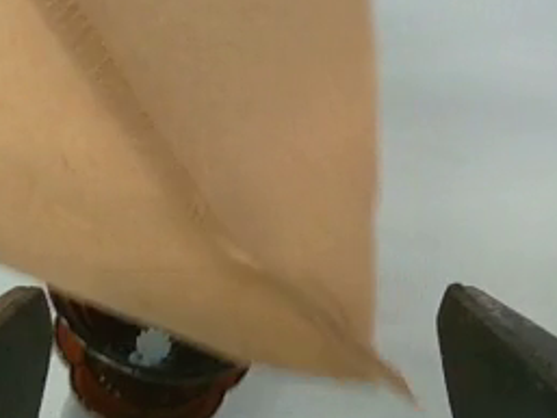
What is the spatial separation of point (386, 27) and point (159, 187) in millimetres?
669

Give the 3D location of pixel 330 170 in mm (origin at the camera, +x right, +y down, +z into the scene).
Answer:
(10, -7, 160)

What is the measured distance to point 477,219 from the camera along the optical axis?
0.68m

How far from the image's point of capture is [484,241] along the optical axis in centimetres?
66.9

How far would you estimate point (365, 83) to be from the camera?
0.547 ft

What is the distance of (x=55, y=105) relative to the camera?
156 mm

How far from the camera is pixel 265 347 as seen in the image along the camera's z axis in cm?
16.5

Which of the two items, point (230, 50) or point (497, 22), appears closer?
point (230, 50)

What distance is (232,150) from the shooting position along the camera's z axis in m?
0.15

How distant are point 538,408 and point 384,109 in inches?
25.07

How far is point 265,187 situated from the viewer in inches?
6.11

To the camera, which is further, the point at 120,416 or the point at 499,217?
the point at 499,217

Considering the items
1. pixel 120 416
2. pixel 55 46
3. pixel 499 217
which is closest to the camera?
pixel 55 46

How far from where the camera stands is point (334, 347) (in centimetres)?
16.1

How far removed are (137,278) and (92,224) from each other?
1.3cm

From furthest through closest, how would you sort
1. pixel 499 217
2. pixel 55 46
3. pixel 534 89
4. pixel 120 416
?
1. pixel 534 89
2. pixel 499 217
3. pixel 120 416
4. pixel 55 46

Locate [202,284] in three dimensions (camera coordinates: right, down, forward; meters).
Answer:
(-0.014, 0.014, 0.158)

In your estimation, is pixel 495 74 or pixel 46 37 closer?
pixel 46 37

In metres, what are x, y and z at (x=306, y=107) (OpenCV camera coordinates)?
(0.005, -0.019, 0.161)

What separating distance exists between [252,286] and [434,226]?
52.5 cm

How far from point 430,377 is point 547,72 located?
0.36 meters

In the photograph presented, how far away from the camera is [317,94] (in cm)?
16.2

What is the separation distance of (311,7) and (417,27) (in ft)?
2.17
